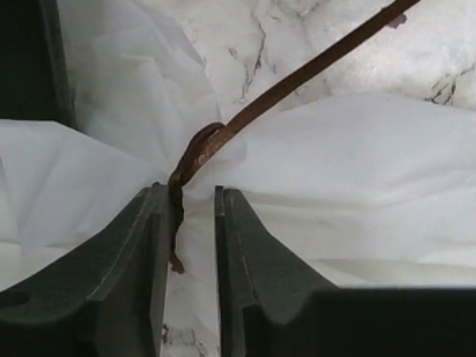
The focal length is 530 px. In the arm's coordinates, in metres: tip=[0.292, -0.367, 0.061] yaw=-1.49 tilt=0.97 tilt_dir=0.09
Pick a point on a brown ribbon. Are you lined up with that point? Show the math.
Brown ribbon: pixel (215, 135)
Spot straight below the gripper: (195, 200)
Offset right in the image ≈ 0.006 m
Offset up in the image ≈ 0.022 m
Image right, in the arm's axes = (cos(yaw), sin(yaw)) = (cos(-1.49), sin(-1.49)) = (0.081, -0.997)
Image up, in the arm's axes = (-sin(yaw), cos(yaw)) = (0.997, 0.081)
Move = offset right * image right + offset up * image up = 0.006 * (0.081, -0.997) + 0.022 * (0.997, 0.081) = (0.022, -0.004) m
Target = tip + move = (0.292, -0.367) + (0.022, -0.004) = (0.314, -0.371) m
Length of the move = sqrt(0.022^2 + (-0.004)^2) = 0.022 m
Lined up (within 0.02 m)? 0.022 >= 0.02, so no
